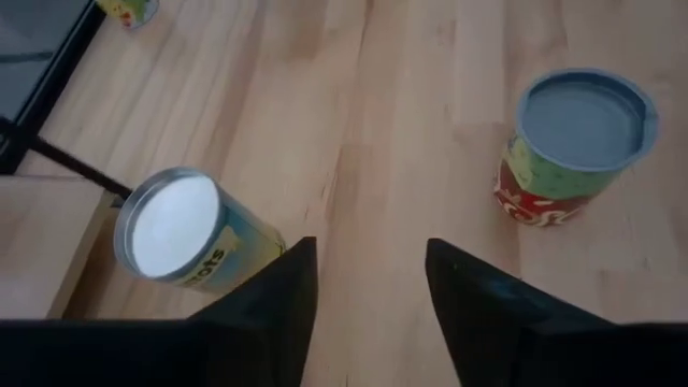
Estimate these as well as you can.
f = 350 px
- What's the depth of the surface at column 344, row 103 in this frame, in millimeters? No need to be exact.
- 331 millimeters
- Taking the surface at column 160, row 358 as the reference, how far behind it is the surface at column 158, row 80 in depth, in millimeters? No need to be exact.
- 371 millimeters
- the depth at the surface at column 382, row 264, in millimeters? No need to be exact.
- 262 millimeters
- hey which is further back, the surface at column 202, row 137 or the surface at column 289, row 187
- The surface at column 202, row 137
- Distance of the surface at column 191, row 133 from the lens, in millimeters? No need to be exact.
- 358 millimeters
